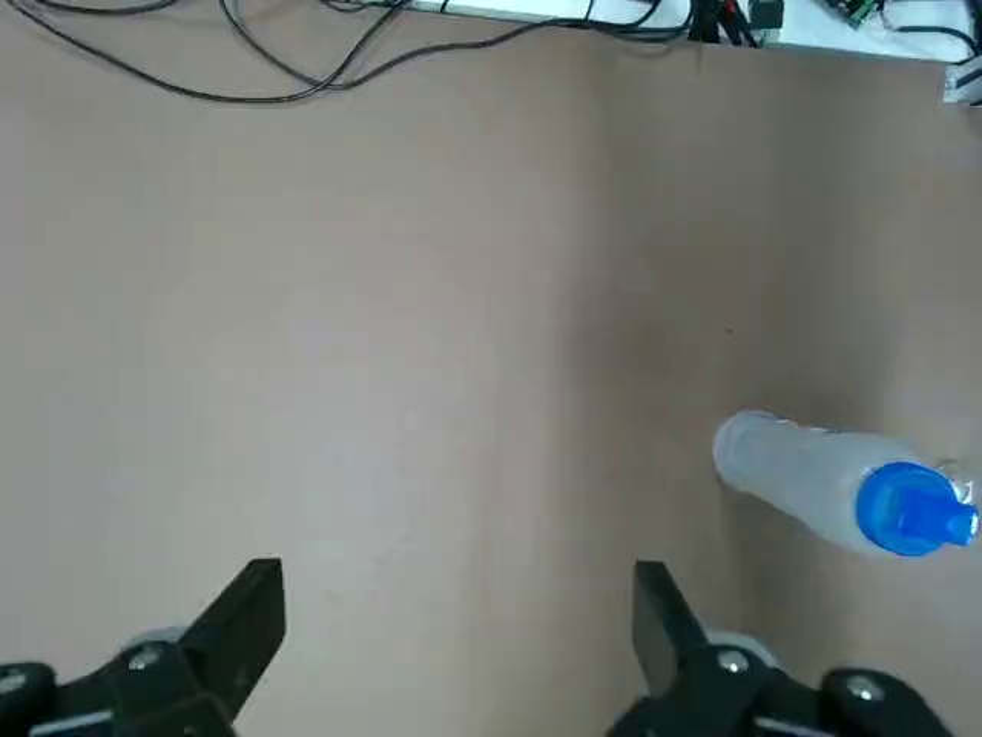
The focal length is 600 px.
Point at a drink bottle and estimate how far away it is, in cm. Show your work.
Position in the image: (837, 493)
Edges: (833, 542), (857, 432)
Size in the image = √((857 − 833)² + (542 − 432)²) = 113 px
Real size ≈ 8.5 cm
Depth = focal length × real size ÷ size in the image = 600 × 8.5 ÷ 113 = 45.1 cm
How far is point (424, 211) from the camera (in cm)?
62.2
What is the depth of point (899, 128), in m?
0.628
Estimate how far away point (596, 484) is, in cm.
63.7
